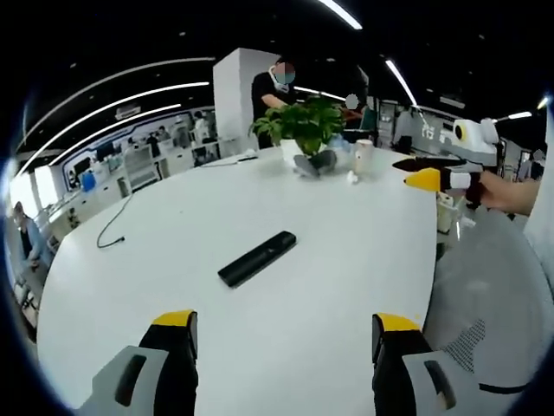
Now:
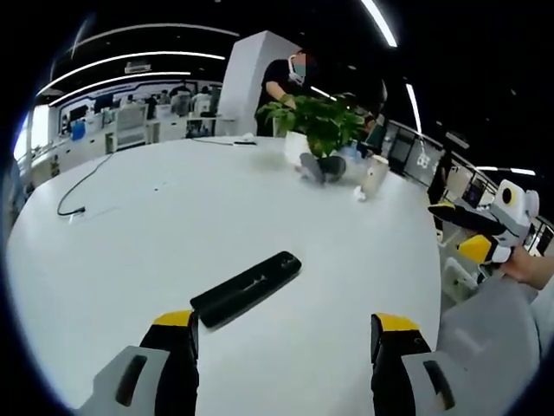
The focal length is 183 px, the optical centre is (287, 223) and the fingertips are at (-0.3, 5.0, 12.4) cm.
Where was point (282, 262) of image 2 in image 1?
[283, 239]
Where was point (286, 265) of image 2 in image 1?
[286, 241]
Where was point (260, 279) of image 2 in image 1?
[268, 251]
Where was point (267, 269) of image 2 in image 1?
[272, 244]
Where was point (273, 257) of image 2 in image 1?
[275, 236]
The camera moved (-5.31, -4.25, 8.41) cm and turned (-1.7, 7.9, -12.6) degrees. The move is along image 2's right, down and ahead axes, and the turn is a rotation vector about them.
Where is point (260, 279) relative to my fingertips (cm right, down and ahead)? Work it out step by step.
Same point in image 1: (268, 251)
Lens distortion: small
Without the rotation = (268, 251) rotated by (1.7, -7.9, 12.6) degrees = (237, 238)
Parallax in y = 238 - 279 = -41 px
Pixels from centre = 238 - 223 = 15 px
Depth = (focal length * move down - pixels from centre * move ahead) / parallax = (183 * (-4.25) - 15 * 8.41) / (-41) = (-777.75 - 126.15) / (-41) = -903.9 / (-41) = 22.0 cm
Right of the camera ~ -3.3 cm
Down from the camera ~ 7.0 cm
From the fingertips = (right, down, depth) - fingertips = (-3.3, 7.0, 22.0) - (-0.3, 5.0, 12.4) = (-3.0, 2.0, 9.6) cm
Would the fingertips close on that exact spot? no
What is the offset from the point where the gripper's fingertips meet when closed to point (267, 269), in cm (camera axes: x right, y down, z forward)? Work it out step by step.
Same point in image 1: (272, 244)
Lens distortion: small
Without the rotation = (272, 244) rotated by (1.7, -7.9, 12.6) degrees = (243, 232)
Parallax in y = 232 - 269 = -37 px
Pixels from centre = 232 - 223 = 9 px
Depth = (focal length * move down - pixels from centre * move ahead) / parallax = (183 * (-4.25) - 9 * 8.41) / (-37) = (-777.75 - 75.69) / (-37) = -853.44 / (-37) = 23.1 cm
Right of the camera = (x - centre x) * depth / focal length = (267 - 287) * 23.1 / 183 = -2.5 cm
Down from the camera = (y - centre y) * depth / focal length = (269 - 223) * 23.1 / 183 = 5.8 cm
From the fingertips = (right, down, depth) - fingertips = (-2.5, 5.8, 23.1) - (-0.3, 5.0, 12.4) = (-2.2, 0.8, 10.7) cm
Would the fingertips close on that exact spot? no
